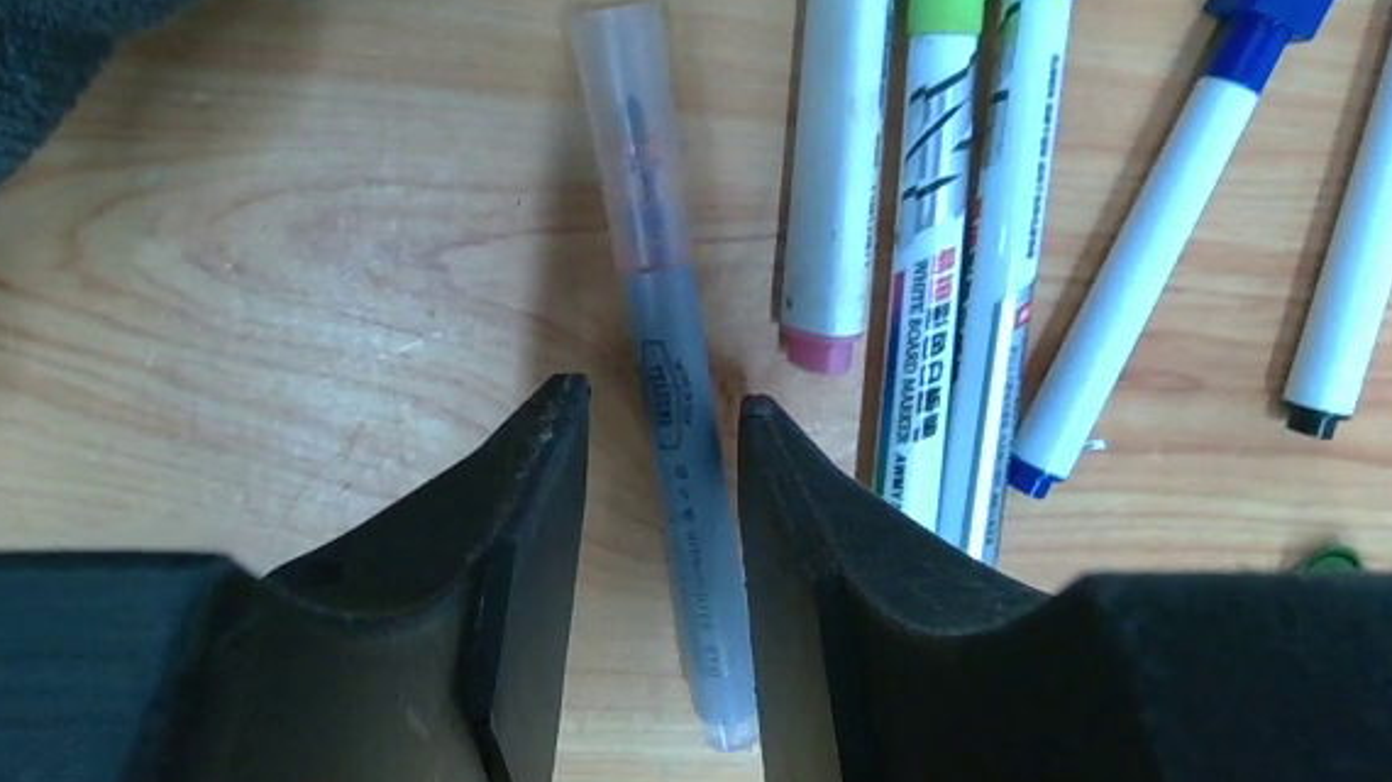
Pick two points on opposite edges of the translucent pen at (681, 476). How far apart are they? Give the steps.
Physical span ≈ 12.1 cm
Edges: (615, 9), (720, 749)
Span in the image = sqrt((720 - 615)^2 + (749 - 9)^2) = 747 px
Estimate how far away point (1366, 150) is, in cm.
15.2
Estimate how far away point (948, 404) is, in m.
0.15
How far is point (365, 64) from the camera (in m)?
0.14
